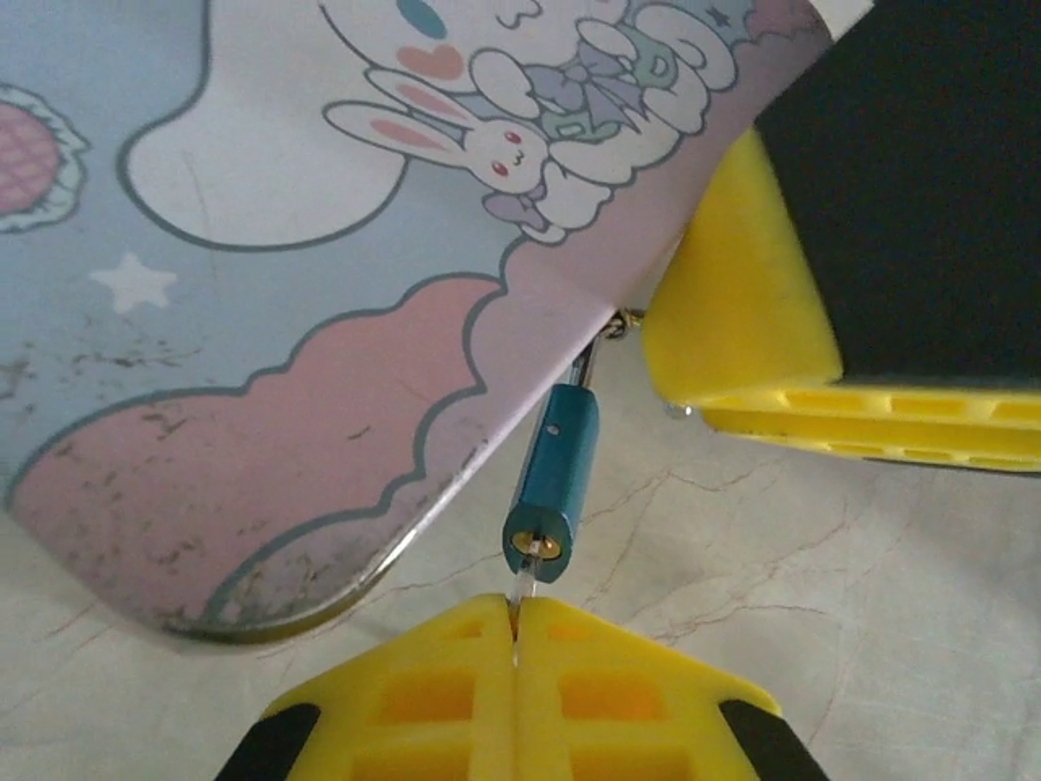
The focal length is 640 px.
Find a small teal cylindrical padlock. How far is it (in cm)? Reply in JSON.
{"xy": [553, 472], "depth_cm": 9.7}
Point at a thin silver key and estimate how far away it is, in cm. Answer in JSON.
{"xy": [522, 583], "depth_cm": 9.3}
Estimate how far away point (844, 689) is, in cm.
16.3
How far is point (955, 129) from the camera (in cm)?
6.6
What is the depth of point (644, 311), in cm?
10.0
